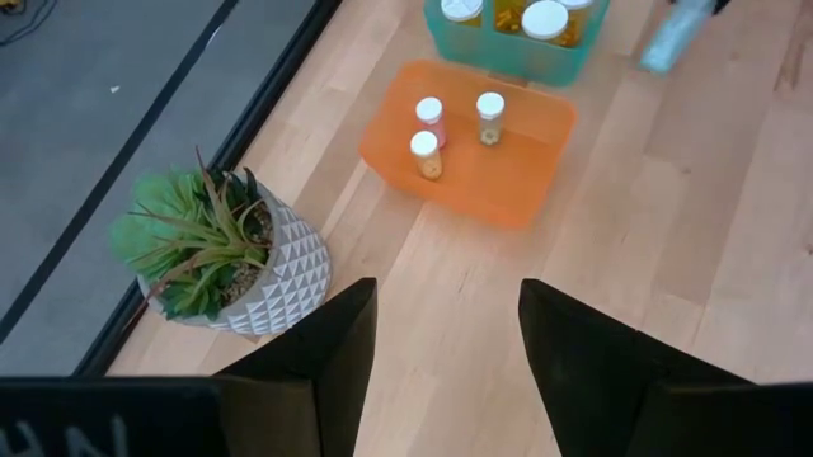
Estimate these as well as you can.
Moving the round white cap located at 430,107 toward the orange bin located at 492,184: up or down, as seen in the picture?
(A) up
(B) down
B
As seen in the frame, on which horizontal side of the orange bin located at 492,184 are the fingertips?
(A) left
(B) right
A
